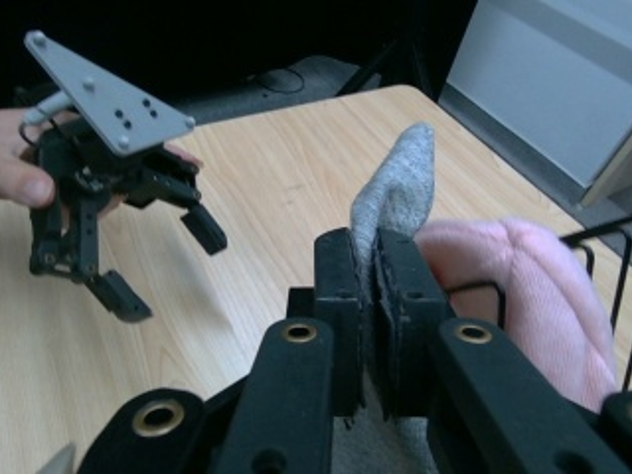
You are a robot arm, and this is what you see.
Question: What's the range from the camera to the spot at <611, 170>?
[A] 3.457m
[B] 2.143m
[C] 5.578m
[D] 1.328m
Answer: D

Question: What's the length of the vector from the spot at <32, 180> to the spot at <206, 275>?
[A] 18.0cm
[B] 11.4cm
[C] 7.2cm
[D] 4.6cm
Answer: A

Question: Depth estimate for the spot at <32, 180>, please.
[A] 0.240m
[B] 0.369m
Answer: A

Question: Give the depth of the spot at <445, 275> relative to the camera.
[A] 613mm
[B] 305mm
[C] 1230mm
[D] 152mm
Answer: D

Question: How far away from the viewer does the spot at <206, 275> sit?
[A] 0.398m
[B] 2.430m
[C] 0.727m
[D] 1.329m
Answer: A

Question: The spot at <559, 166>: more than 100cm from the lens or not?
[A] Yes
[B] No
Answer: A

